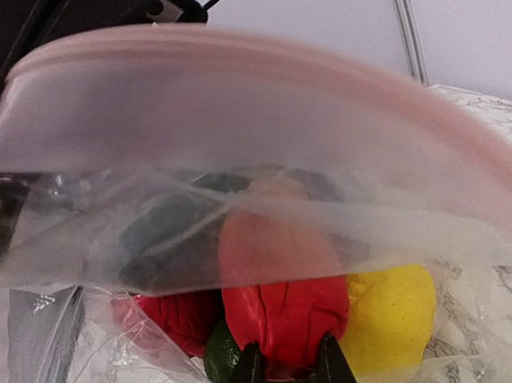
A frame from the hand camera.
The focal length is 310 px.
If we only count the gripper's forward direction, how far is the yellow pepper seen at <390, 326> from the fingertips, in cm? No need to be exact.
2 centimetres
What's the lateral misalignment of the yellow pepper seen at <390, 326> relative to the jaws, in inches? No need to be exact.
2 inches to the right
